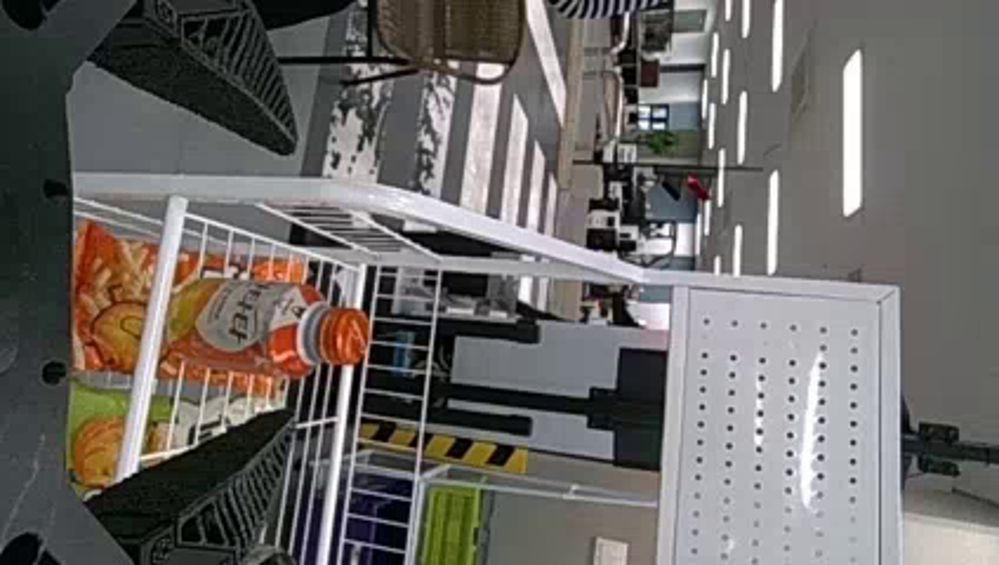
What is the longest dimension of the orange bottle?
About 14 cm.
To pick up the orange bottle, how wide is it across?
About 6 cm.
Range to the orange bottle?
About 32 cm.
